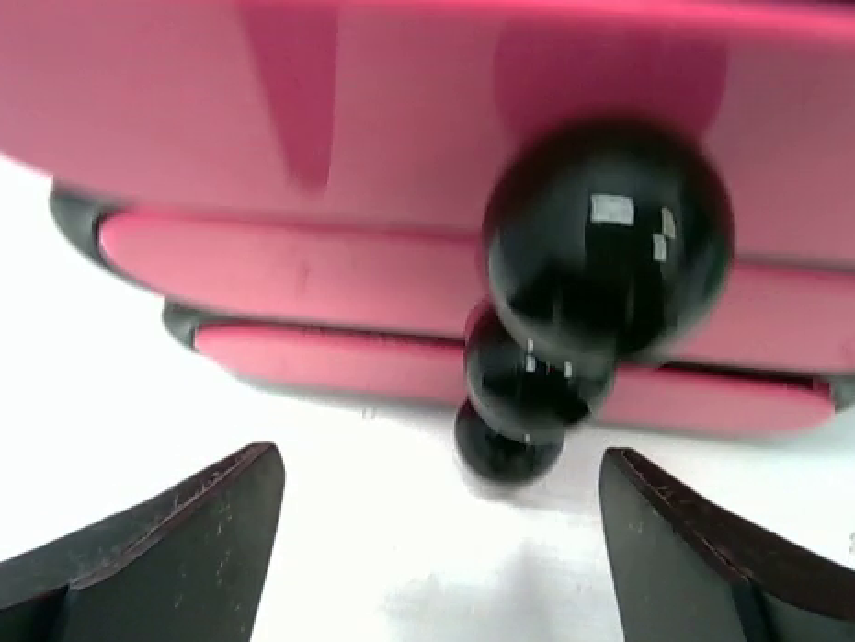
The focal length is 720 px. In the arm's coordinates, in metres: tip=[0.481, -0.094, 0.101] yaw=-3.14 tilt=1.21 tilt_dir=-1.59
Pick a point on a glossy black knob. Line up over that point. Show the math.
Glossy black knob: at (611, 219)
Where the gripper would land: (431, 516)
Offset right in the image ≈ 0.015 m
Offset up in the image ≈ 0.010 m
Image right, in the arm's axes = (cos(yaw), sin(yaw)) = (cos(-3.14), sin(-3.14)) = (-1.000, -0.002)
Image up, in the arm's axes = (-sin(yaw), cos(yaw)) = (0.002, -1.000)
Move = offset right × image right + offset up × image up = 0.015 × (-1.000, -0.002) + 0.010 × (0.002, -1.000) = (-0.015, -0.010) m
Target = tip + move = (0.481, -0.094) + (-0.015, -0.010) = (0.466, -0.104) m
Length of the move = √((-0.015)² + (-0.010)²) = 0.018 m
Lined up to begin with (within 0.02 m)? 0.018 < 0.02, so yes
